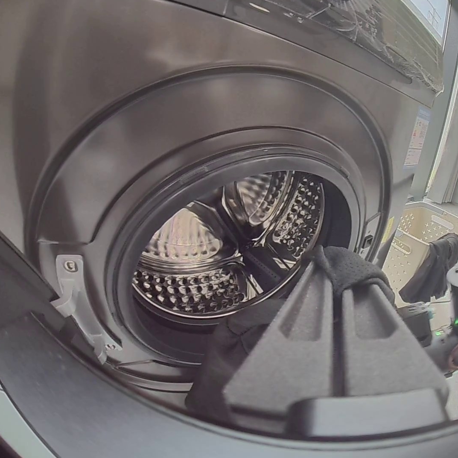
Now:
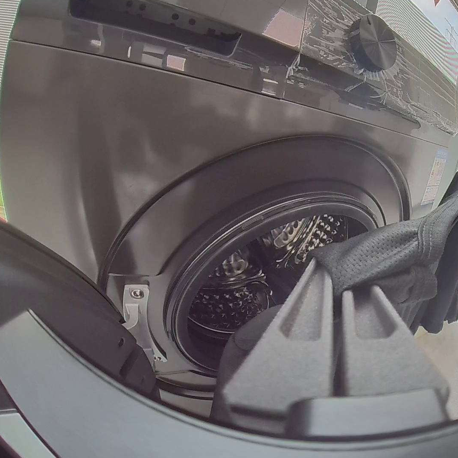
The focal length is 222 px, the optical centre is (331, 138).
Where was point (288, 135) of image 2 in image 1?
[233, 61]
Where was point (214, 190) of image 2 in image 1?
[144, 131]
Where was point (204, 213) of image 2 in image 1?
[133, 162]
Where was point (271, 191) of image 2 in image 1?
[216, 137]
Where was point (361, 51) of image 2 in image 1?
out of view
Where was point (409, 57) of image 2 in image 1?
out of view
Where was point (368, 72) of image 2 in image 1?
out of view
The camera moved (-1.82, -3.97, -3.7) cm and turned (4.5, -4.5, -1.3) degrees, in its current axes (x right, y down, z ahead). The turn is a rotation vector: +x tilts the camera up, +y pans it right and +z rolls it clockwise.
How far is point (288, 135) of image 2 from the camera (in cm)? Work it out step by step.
In image 1: (233, 61)
Lens distortion: too large to triangulate
Depth: about 18.5 cm
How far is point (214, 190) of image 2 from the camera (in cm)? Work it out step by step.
In image 1: (144, 131)
Lens distortion: too large to triangulate
Depth: about 16.5 cm
